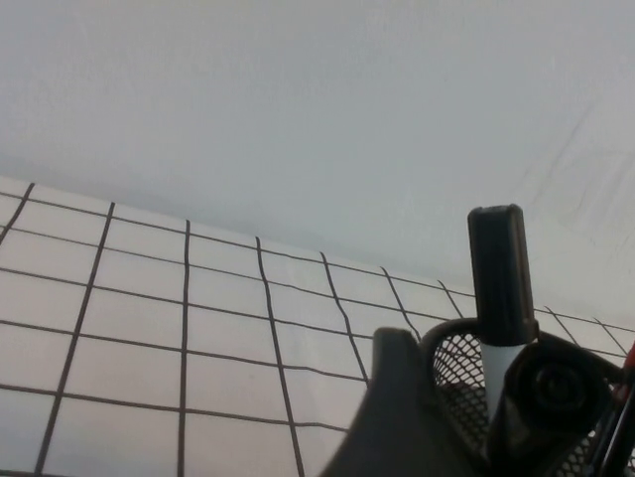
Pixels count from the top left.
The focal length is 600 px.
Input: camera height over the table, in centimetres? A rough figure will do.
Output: 18cm.
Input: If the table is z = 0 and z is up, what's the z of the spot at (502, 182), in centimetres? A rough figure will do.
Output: 9cm.
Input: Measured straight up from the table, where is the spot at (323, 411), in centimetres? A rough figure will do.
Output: 0cm.
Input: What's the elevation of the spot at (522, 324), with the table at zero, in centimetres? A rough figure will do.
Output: 11cm.
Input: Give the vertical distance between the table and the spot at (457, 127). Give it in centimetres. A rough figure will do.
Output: 12cm.
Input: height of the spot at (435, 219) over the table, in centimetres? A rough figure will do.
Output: 5cm.
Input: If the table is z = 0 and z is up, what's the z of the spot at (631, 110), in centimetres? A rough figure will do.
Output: 17cm.
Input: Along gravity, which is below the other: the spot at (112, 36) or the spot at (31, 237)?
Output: The spot at (31, 237).
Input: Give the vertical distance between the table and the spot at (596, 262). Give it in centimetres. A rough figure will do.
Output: 5cm.
